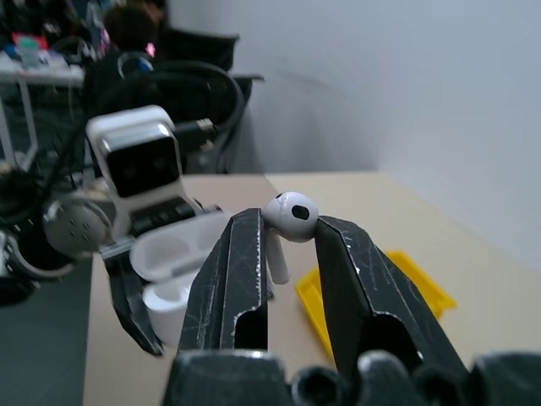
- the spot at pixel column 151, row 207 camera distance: 22.5 cm.
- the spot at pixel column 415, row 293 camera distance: 6.4 cm.
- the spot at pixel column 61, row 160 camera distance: 26.1 cm.
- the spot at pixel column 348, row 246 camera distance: 7.4 cm.
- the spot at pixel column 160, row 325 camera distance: 13.9 cm.
